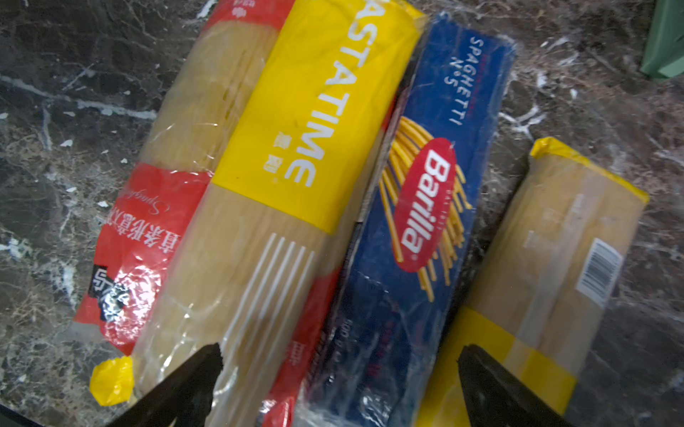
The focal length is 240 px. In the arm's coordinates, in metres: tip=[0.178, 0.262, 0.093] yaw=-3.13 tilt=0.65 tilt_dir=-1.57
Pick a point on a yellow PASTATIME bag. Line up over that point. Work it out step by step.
Yellow PASTATIME bag: at (307, 110)
Spot straight below the gripper: (336, 329)
Offset right in the image ~ -0.015 m
Offset up in the image ~ 0.110 m
Image right, in the arm's axes = (cos(yaw), sin(yaw)) = (cos(-3.13), sin(-3.13)) = (-1.000, -0.012)
Image up, in the arm's axes = (-sin(yaw), cos(yaw)) = (0.012, -1.000)
Move = offset right * image right + offset up * image up = -0.015 * (-1.000, -0.012) + 0.110 * (0.012, -1.000) = (0.016, -0.110) m
Goal = tip + move = (0.178, 0.262) + (0.016, -0.110) = (0.194, 0.152) m
Length of the move = sqrt(0.016**2 + (-0.110)**2) = 0.111 m
Lined up already (within 0.02 m)? 0.111 >= 0.02, so no
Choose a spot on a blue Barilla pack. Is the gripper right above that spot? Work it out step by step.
Blue Barilla pack: at (426, 206)
Spot straight below the gripper: (336, 329)
Offset right in the image ~ 0.055 m
Offset up in the image ~ 0.066 m
Image right, in the arm's axes = (cos(yaw), sin(yaw)) = (cos(-3.13), sin(-3.13)) = (-1.000, -0.012)
Image up, in the arm's axes = (-sin(yaw), cos(yaw)) = (0.012, -1.000)
Move = offset right * image right + offset up * image up = 0.055 * (-1.000, -0.012) + 0.066 * (0.012, -1.000) = (-0.054, -0.067) m
Goal = tip + move = (0.178, 0.262) + (-0.054, -0.067) = (0.124, 0.195) m
Length of the move = sqrt((-0.054)**2 + (-0.067)**2) = 0.086 m
Lined up (within 0.02 m)? 0.086 >= 0.02, so no
